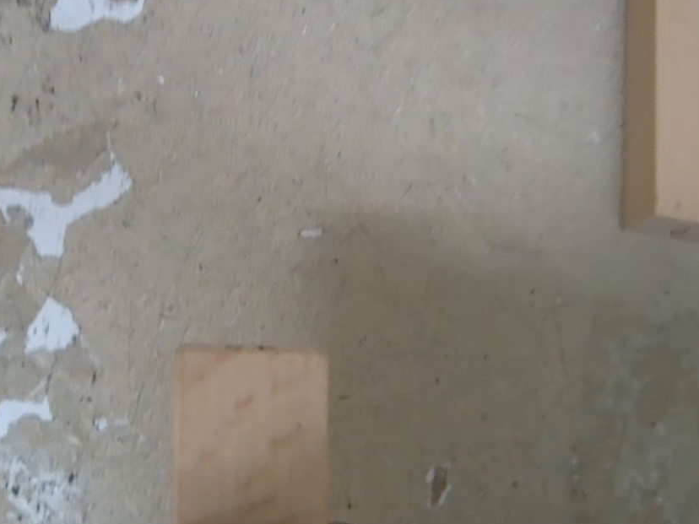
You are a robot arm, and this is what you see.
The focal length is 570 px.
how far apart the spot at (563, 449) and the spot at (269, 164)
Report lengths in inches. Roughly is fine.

About 4 inches.

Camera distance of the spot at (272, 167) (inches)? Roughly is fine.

About 7 inches.

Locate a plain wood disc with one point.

Plain wood disc not found.

